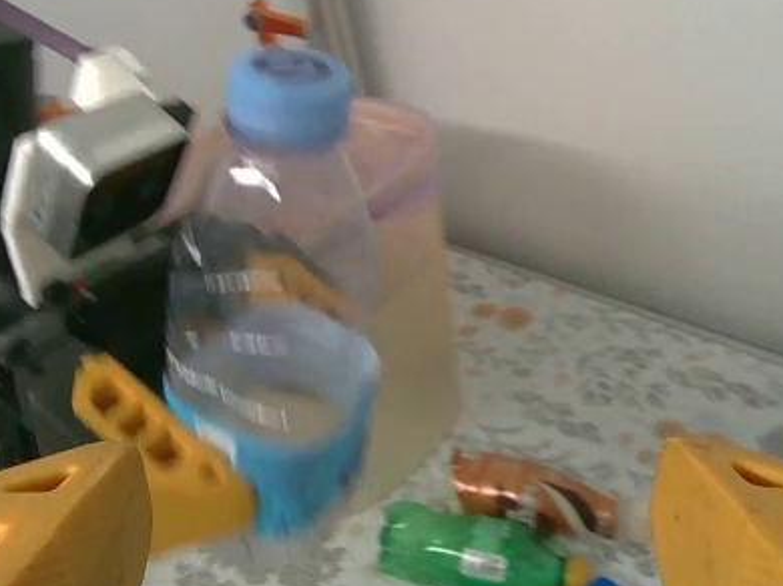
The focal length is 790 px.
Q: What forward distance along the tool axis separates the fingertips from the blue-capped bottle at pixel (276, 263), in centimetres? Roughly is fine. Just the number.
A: 11
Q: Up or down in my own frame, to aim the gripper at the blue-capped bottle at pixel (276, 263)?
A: down
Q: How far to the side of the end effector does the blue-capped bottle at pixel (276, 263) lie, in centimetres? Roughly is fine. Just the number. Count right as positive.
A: -3
